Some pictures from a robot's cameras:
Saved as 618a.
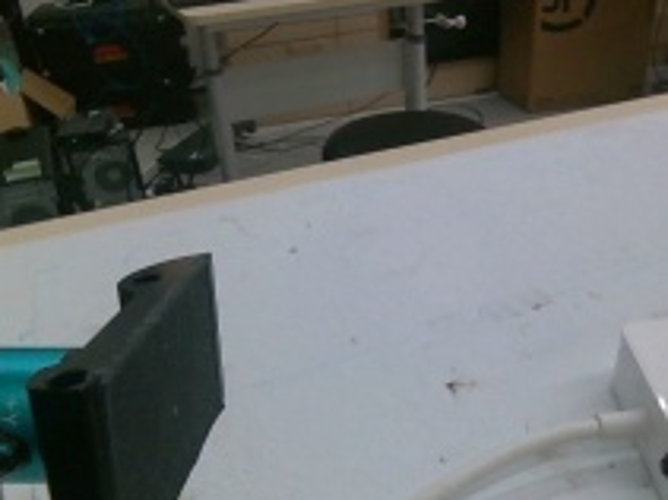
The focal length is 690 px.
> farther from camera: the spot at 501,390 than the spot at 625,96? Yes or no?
No.
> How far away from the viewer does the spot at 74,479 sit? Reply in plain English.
Maybe 71 mm.
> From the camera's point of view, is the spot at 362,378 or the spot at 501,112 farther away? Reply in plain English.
The spot at 501,112, I'd say.
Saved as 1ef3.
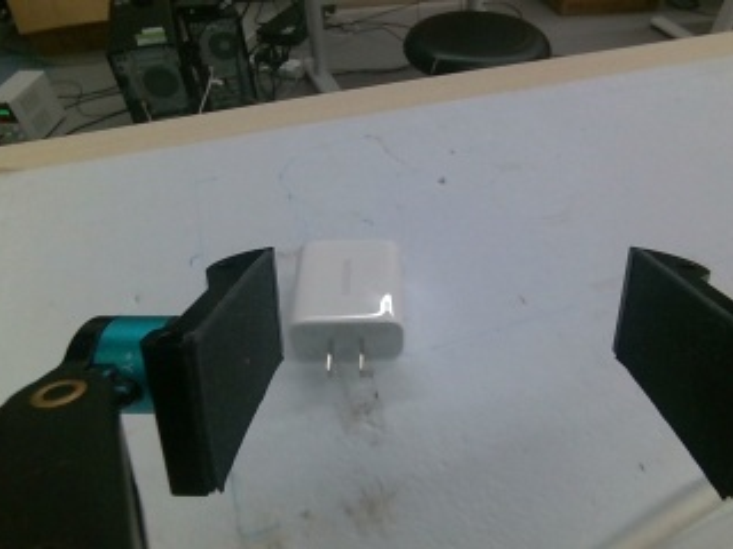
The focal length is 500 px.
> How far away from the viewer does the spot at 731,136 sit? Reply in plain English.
Roughly 331 mm.
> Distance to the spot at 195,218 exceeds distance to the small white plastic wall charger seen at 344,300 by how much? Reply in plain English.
That's about 85 mm.
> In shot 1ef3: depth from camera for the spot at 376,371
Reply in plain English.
Its depth is about 215 mm.
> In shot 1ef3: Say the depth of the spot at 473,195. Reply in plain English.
It's about 296 mm away.
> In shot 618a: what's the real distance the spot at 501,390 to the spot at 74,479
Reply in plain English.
Close to 241 mm.
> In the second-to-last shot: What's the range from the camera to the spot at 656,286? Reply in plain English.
I'd say 348 mm.
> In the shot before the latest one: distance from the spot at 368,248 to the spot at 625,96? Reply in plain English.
2676 mm
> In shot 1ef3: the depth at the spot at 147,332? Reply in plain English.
That's 79 mm.
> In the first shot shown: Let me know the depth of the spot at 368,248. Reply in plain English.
Close to 410 mm.
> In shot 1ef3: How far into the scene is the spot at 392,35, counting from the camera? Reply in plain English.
It's about 2037 mm away.
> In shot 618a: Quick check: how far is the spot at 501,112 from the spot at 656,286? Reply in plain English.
Best guess: 2438 mm.
